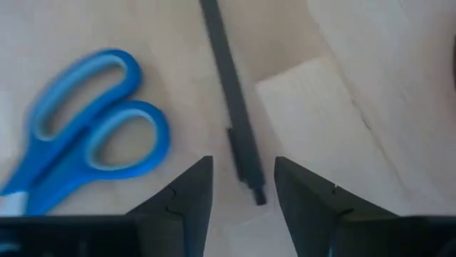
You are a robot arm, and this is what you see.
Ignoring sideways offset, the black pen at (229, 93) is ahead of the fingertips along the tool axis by 4.4 centimeters.
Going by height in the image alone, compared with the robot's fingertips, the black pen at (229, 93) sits higher.
